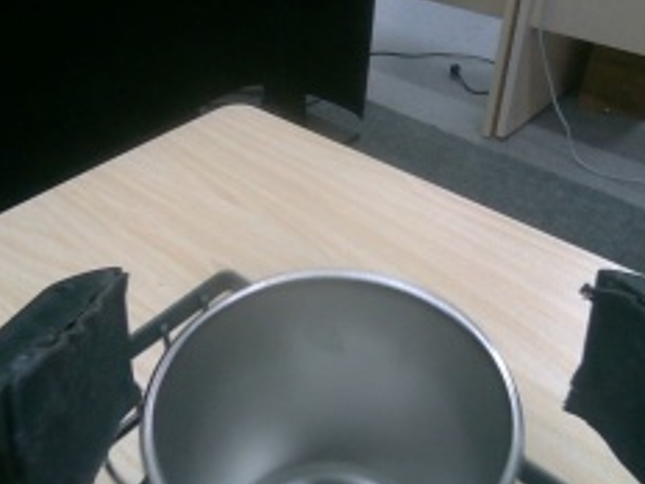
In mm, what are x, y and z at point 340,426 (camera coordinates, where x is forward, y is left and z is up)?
(183, -5, -56)

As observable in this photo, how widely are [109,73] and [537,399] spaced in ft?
2.898

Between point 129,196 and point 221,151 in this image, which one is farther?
point 221,151

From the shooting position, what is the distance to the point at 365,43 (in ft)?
4.238

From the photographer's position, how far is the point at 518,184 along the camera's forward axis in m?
1.608

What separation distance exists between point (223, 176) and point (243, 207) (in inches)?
1.75

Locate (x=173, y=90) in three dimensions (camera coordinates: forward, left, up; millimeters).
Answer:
(1105, 273, 277)

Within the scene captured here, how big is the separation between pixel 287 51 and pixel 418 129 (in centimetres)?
61.5

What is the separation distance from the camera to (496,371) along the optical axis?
0.474 feet

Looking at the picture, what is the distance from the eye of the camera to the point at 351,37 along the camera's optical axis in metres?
1.289

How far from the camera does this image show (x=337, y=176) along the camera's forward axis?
47.6 cm

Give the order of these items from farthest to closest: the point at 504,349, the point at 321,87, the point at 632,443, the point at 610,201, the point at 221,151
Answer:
the point at 610,201 > the point at 321,87 > the point at 221,151 > the point at 504,349 > the point at 632,443

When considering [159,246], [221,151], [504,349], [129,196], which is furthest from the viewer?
[221,151]

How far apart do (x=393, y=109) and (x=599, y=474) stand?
1732 mm

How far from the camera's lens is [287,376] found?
0.177 m

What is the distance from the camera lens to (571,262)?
396 mm

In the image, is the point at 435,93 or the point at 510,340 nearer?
the point at 510,340

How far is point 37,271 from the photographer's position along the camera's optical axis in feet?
1.292

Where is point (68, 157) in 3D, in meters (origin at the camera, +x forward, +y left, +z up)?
(0.990, 0.423, 0.141)

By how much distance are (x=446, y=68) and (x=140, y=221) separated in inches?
74.45

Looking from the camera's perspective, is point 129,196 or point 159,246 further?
point 129,196

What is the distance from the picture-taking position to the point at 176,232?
0.425m

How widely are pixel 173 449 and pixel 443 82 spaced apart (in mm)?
2056
